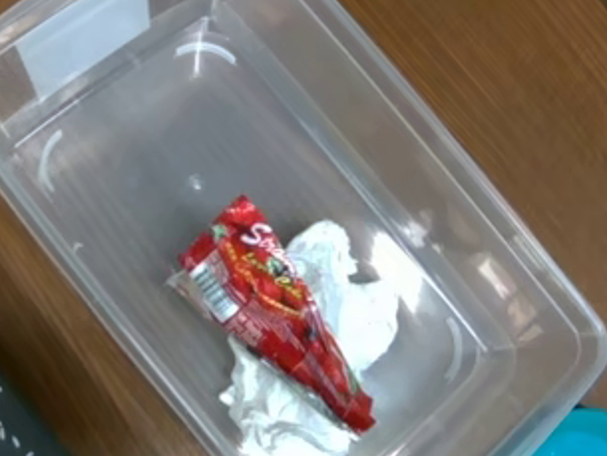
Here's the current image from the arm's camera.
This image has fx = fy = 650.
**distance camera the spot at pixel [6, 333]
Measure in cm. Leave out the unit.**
36.4

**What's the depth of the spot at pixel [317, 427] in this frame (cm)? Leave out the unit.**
34.0

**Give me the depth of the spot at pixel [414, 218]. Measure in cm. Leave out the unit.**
42.0

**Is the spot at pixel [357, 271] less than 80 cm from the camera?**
Yes.

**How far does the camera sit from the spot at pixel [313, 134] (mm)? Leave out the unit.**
432

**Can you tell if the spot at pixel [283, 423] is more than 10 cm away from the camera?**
Yes.

